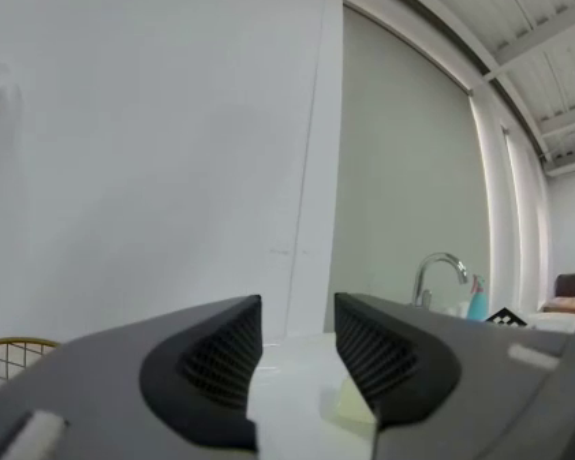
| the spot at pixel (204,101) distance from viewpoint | 41.4 cm |
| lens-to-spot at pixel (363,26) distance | 84.6 cm |
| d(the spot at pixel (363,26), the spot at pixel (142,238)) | 153.4 cm |
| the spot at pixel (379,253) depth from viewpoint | 73.1 cm |
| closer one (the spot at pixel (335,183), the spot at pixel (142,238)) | The spot at pixel (142,238) |
